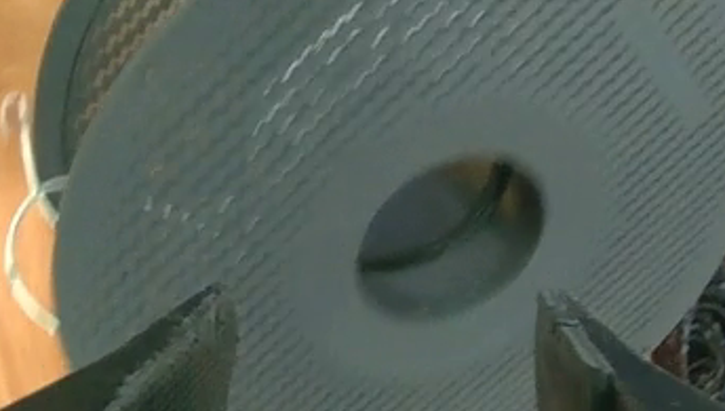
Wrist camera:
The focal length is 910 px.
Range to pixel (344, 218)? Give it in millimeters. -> 217
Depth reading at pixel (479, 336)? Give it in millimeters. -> 258
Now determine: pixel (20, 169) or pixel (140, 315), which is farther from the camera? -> pixel (20, 169)
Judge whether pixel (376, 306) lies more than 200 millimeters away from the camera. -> Yes
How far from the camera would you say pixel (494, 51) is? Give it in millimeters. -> 206
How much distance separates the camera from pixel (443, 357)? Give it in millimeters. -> 258
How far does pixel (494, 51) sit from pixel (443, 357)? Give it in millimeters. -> 94
